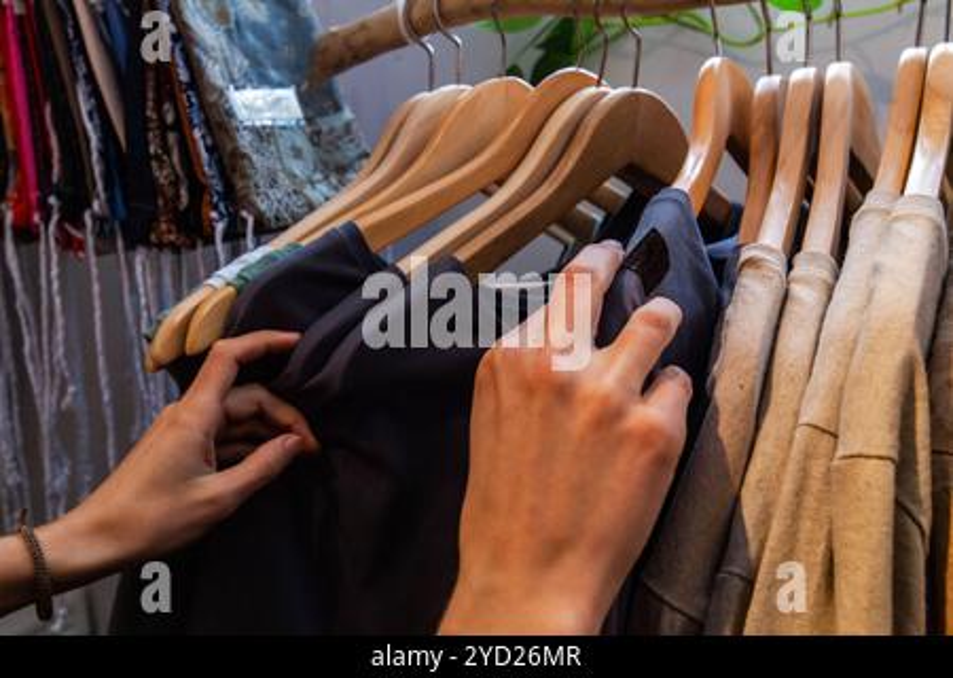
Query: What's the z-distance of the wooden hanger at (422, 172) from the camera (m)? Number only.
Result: 0.79
